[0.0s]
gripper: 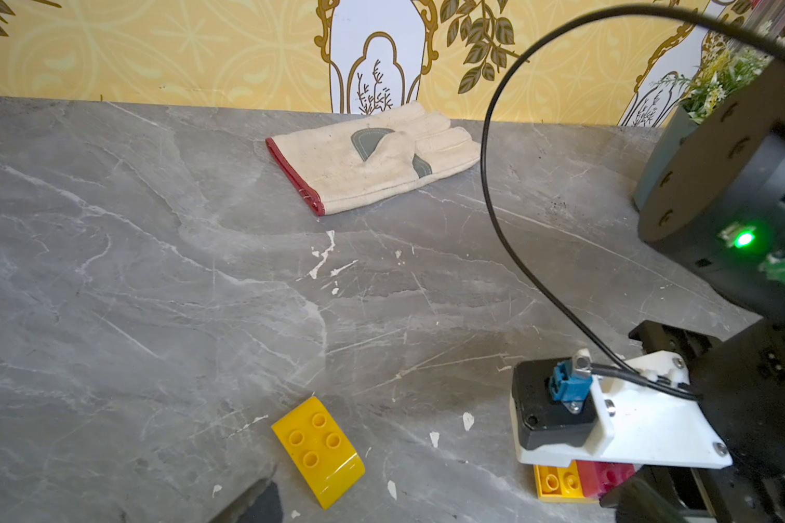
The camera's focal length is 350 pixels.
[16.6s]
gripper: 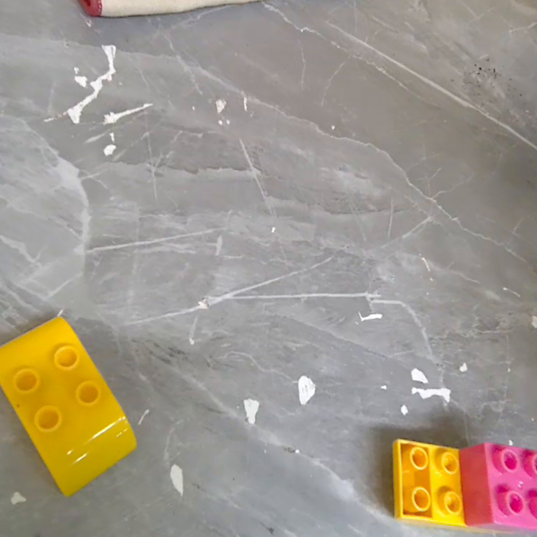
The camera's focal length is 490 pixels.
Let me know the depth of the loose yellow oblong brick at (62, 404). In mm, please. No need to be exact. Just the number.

187

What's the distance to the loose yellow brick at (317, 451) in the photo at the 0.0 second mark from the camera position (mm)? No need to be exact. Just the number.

219

